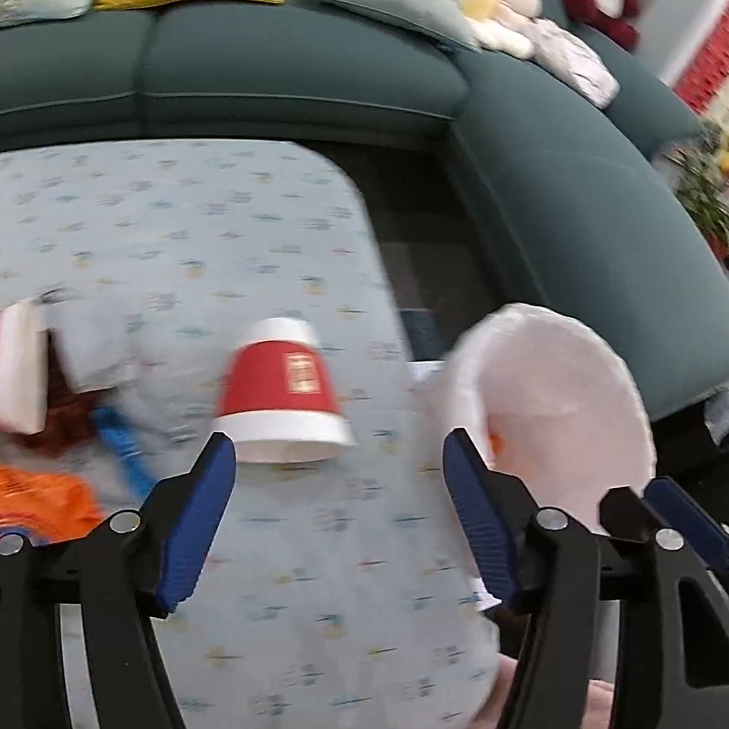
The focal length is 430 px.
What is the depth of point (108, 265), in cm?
30.1
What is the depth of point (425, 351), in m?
0.885
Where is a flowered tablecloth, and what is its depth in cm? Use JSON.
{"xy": [197, 236], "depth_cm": 33.8}
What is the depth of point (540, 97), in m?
0.876
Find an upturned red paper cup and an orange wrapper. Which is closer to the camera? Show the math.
Upturned red paper cup: pixel (284, 392), depth: about 24.5 cm
Orange wrapper: pixel (4, 516), depth: about 17.5 cm
Comparison: 17.5 < 24.5
Answer: orange wrapper
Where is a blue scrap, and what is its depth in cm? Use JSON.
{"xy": [121, 447], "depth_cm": 22.4}
